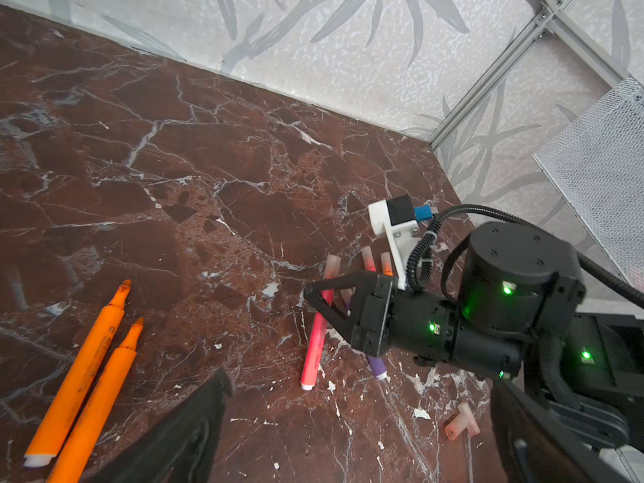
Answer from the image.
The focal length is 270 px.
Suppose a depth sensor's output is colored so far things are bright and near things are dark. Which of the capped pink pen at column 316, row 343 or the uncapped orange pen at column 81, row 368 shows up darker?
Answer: The uncapped orange pen.
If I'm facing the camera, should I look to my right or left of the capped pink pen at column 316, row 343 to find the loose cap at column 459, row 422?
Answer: Left.
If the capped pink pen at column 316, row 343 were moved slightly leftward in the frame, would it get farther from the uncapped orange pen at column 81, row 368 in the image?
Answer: No.
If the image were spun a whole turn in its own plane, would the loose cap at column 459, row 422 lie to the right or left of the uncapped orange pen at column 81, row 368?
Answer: Right.
